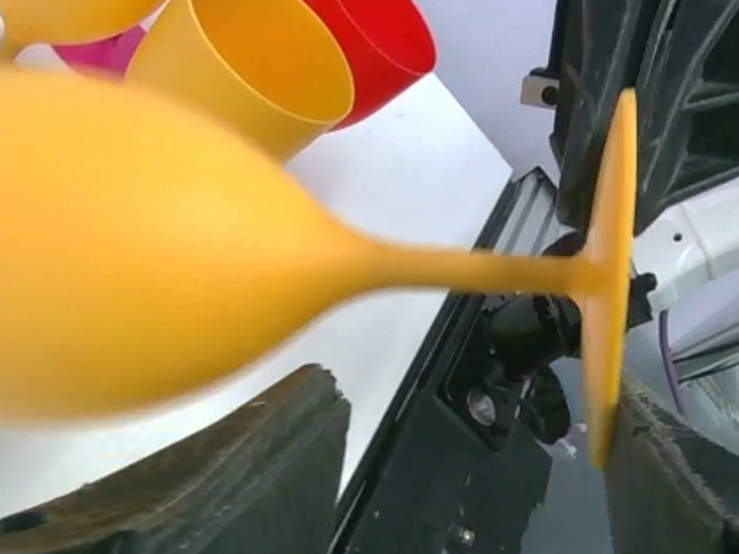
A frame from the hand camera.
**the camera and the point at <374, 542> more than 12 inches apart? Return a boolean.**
true

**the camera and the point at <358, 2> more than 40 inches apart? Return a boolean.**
false

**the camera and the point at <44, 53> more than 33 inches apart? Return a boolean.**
false

